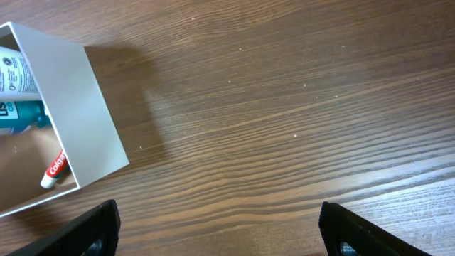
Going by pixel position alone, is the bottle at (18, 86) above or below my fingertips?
Above
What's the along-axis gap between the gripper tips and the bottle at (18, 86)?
15.9 cm
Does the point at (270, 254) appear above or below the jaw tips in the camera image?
Below
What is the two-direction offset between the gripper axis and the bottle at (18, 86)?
Left: 21.5 cm, up: 1.2 cm
